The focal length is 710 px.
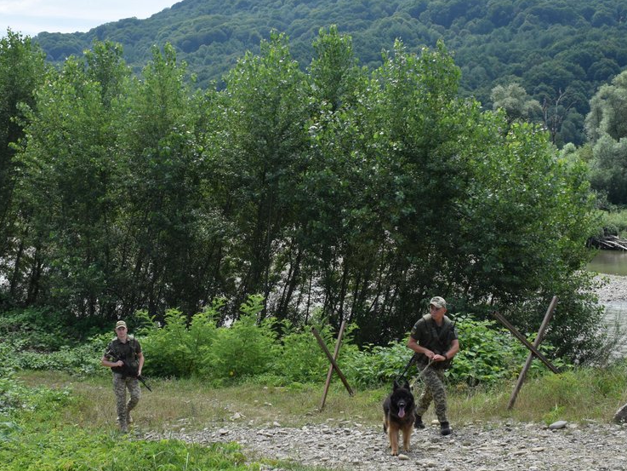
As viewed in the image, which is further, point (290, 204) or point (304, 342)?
point (290, 204)

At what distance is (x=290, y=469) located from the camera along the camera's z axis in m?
8.70

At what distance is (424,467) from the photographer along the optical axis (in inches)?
352

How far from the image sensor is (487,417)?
1150 cm

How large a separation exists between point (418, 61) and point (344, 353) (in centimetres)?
1039

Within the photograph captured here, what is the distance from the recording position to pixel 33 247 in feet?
103

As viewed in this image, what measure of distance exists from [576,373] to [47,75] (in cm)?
2396

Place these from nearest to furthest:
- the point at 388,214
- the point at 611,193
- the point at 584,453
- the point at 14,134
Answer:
the point at 584,453 < the point at 388,214 < the point at 14,134 < the point at 611,193

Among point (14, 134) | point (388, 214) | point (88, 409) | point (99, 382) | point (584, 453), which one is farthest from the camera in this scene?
point (14, 134)

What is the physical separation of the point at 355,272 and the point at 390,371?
9.30 meters

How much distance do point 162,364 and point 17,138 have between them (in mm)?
15814

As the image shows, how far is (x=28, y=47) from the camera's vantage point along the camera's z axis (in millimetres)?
29649

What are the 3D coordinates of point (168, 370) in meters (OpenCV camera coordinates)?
(-3.78, 3.53, 18.37)

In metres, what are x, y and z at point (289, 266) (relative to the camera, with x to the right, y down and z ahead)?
(-0.89, 1.12, 26.03)

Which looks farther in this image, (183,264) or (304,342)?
(183,264)

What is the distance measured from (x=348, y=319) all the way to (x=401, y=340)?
2.05 metres

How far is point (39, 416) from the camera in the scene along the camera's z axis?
41.2 feet

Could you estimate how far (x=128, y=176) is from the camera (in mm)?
24102

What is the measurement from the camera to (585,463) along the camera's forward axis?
8747 millimetres

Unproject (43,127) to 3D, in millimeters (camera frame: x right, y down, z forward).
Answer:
(-9824, -3934, 25151)

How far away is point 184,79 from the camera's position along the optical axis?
2705 cm

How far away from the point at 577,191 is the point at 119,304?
17092 millimetres

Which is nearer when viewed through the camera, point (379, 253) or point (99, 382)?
point (99, 382)
